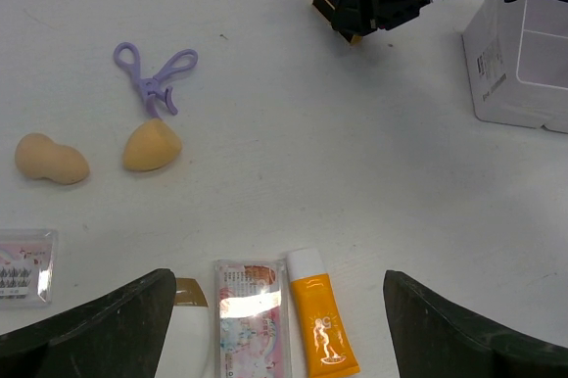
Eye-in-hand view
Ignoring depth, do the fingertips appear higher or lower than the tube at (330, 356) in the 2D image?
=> higher
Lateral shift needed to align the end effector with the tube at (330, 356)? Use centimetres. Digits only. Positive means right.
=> 3.8
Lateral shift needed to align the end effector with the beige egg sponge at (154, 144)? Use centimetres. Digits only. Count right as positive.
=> -11.7
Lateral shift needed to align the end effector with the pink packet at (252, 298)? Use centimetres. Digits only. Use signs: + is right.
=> -2.9
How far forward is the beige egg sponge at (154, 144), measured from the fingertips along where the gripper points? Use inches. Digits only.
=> 7.6
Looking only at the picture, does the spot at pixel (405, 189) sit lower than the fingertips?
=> no
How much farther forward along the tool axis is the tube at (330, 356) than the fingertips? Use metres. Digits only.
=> 0.046
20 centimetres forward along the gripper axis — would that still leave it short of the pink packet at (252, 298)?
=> no
